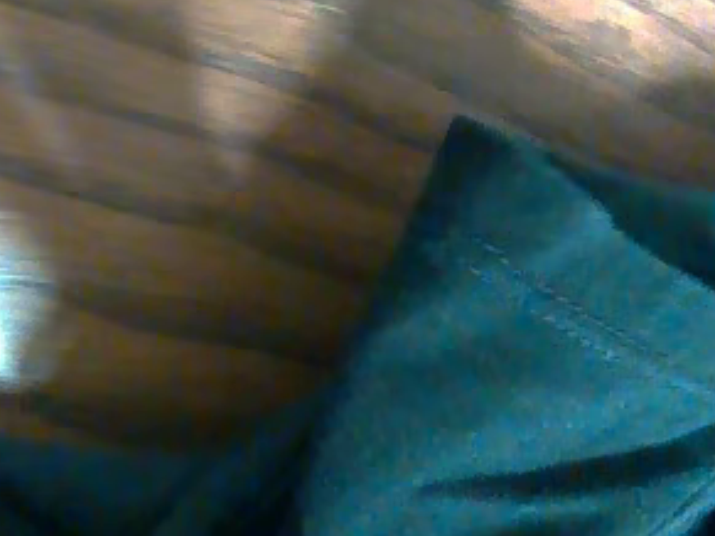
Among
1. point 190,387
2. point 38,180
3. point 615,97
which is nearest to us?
point 38,180

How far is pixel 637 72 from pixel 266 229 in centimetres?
7.0

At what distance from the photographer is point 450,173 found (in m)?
0.130

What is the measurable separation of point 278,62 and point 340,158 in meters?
0.018

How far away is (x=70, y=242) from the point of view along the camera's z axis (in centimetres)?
10.5

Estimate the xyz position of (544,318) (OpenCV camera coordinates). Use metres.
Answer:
(0.031, 0.009, 0.142)

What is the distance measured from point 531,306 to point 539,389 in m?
0.016

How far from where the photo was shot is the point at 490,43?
127 millimetres

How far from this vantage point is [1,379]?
0.107 meters

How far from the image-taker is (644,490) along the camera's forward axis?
17.1cm

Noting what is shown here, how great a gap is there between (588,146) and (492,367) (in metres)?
0.042

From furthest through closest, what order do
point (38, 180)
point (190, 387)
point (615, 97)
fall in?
1. point (615, 97)
2. point (190, 387)
3. point (38, 180)

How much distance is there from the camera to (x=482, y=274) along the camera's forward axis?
13.4 centimetres

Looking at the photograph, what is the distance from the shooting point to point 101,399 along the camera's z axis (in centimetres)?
11.6

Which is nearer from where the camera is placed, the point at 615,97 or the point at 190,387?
the point at 190,387

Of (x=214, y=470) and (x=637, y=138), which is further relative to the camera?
(x=637, y=138)

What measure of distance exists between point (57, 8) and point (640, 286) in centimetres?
11.0

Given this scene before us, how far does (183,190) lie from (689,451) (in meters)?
0.126

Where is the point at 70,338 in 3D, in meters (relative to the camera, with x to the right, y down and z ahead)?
(-0.041, 0.010, 0.110)

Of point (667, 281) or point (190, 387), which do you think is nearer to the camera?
point (190, 387)

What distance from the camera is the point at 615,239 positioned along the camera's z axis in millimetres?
147

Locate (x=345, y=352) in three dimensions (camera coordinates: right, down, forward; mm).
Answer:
(-3, 15, 136)

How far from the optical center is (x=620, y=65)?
0.142m
